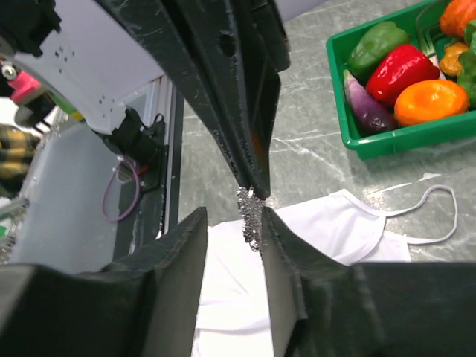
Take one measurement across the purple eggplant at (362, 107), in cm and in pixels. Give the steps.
True size ≈ 3.6 cm
Edges: (354, 115), (372, 98)
Size in pixels = √((372 − 354)² + (115 − 98)²) = 25 px
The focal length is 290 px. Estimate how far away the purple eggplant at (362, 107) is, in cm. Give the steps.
Distance = focal length × true size / size in pixels = 290 × 3.6 / 25 = 41.8 cm
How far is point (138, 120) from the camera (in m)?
0.60
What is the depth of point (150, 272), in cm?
6.9
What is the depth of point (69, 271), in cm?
62.6
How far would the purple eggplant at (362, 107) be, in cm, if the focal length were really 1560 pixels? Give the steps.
Distance = focal length × true size / size in pixels = 1560 × 3.6 / 25 = 224.6 cm
